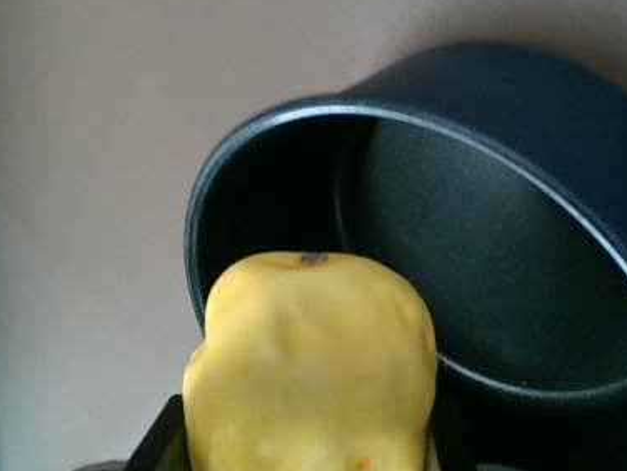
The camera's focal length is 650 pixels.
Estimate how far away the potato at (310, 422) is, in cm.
14.1
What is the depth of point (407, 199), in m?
0.273
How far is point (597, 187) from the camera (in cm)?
15.0
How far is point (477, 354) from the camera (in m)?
0.286
